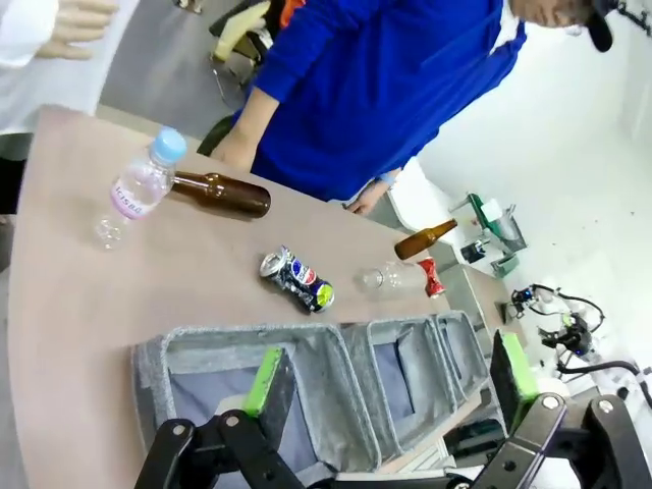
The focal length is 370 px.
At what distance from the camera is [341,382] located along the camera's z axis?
19.66 inches

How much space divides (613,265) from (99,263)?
3564mm

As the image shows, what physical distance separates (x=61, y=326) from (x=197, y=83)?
88.36 inches

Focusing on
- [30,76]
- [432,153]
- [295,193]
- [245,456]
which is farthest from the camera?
[432,153]

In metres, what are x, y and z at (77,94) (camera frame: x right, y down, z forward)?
(-0.350, -0.220, 0.404)

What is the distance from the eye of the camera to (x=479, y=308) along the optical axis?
196.5 cm

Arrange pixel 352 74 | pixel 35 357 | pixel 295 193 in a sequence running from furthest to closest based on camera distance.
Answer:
1. pixel 295 193
2. pixel 352 74
3. pixel 35 357

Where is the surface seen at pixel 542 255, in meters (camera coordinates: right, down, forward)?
(2.002, 0.047, 3.021)

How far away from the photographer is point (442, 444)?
1.02m

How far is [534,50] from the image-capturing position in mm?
2010

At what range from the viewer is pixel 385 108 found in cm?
71.6

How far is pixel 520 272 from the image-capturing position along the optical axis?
313.5cm

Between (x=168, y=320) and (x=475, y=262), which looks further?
(x=475, y=262)

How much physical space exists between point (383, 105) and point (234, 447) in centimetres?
73.0

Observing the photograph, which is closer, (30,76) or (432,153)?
(30,76)

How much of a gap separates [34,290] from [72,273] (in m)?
0.05

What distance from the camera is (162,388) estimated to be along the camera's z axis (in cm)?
28.7

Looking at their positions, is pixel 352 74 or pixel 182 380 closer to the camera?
pixel 182 380

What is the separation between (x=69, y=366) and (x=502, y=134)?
310.5 cm

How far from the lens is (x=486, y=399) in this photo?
71.87 inches

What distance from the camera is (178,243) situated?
47.5 cm

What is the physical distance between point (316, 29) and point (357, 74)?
4.86 inches

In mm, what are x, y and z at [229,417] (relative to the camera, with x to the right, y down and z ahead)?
(-28, 48, 97)
